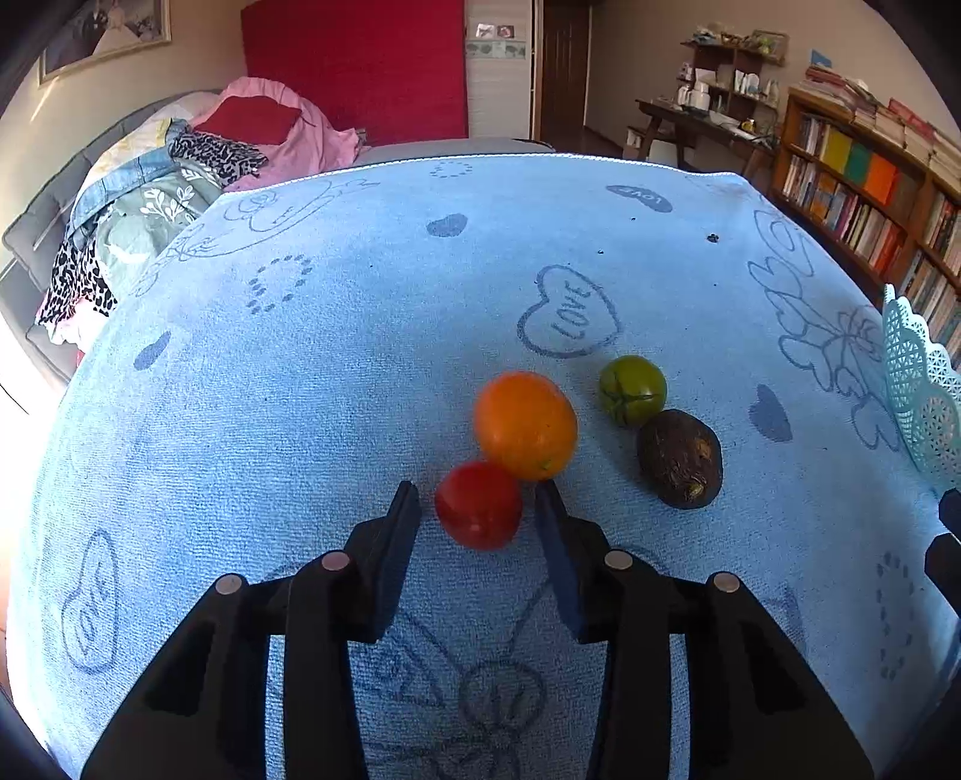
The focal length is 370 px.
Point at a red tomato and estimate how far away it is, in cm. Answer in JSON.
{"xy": [478, 504], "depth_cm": 10.6}
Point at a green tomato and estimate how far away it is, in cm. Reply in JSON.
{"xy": [632, 383], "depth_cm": 13.5}
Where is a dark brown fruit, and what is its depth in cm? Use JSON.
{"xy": [679, 453], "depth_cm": 11.1}
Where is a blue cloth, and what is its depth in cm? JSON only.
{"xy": [301, 359], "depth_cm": 17.0}
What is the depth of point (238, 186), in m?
0.76
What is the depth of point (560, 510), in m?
0.10
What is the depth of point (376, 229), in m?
0.25
